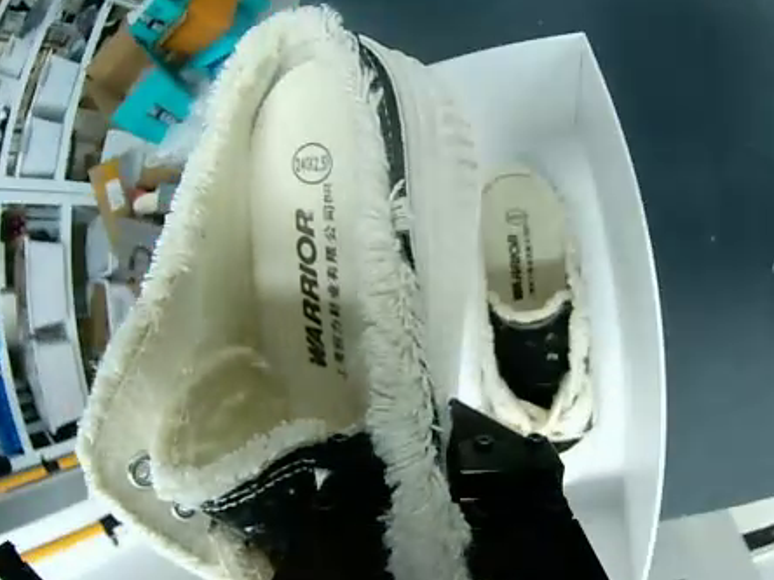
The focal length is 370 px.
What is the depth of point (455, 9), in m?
0.313
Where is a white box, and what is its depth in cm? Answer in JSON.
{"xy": [536, 98], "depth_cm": 22.6}
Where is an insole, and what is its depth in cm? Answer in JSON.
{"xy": [523, 211], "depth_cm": 26.9}
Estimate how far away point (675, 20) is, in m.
0.241
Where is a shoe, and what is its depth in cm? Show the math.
Location: (536, 371)
Edges: (485, 310), (583, 306)
Apparent span = √((583 - 485)² + (310 - 306)²) = 98 px
True span ≈ 6.4 cm
Depth = focal length × true span / apparent span = 370 × 6.4 / 98 = 24.2 cm
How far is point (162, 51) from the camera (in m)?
1.071
